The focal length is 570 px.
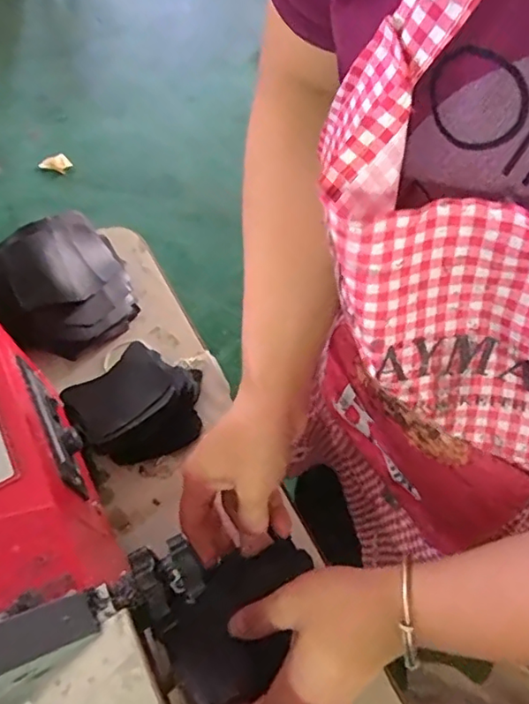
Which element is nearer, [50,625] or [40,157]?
[50,625]

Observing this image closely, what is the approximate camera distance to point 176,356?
587mm

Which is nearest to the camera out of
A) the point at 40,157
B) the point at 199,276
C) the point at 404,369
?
the point at 404,369

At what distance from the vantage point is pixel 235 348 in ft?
4.423

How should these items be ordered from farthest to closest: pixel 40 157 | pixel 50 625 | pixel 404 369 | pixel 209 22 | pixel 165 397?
pixel 209 22, pixel 40 157, pixel 165 397, pixel 50 625, pixel 404 369

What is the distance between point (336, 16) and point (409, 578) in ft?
0.973

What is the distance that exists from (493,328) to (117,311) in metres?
0.429

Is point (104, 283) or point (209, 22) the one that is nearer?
point (104, 283)

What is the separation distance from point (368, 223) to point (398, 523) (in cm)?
39.0

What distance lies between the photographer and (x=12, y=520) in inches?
12.43

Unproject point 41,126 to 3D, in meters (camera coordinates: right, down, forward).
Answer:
(-0.668, -0.680, 1.678)

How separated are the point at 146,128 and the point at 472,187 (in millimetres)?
1690

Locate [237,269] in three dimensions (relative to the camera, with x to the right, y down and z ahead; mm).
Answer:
(-71, -219, 1481)

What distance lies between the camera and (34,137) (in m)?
1.646

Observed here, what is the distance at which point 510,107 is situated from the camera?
0.617ft

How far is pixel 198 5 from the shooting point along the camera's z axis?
1.837 metres

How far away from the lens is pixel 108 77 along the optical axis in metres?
1.733

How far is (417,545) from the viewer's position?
0.491 meters

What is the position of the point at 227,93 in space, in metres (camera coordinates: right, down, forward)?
(-0.117, -0.819, 1.732)

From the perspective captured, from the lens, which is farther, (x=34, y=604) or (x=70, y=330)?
(x=70, y=330)

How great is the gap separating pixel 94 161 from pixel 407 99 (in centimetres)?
167.1

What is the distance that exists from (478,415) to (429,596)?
4.85 inches

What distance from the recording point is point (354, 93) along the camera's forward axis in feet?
0.734
